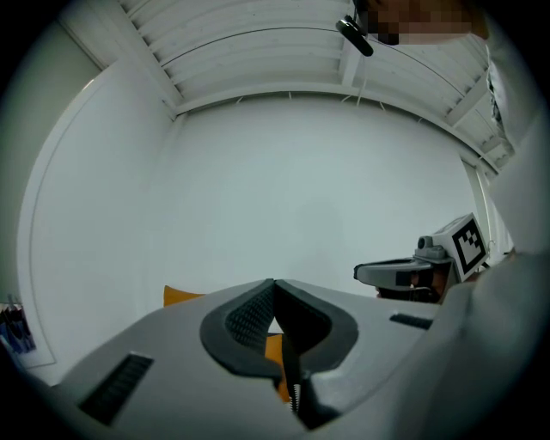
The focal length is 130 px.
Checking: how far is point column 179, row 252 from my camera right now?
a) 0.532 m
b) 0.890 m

b

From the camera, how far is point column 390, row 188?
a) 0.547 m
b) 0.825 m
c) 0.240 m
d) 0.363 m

b

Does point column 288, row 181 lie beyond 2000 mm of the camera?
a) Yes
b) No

b

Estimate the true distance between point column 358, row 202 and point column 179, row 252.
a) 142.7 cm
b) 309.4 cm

a

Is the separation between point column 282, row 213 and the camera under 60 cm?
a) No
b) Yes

a

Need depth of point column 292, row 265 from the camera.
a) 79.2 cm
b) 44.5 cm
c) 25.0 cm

a

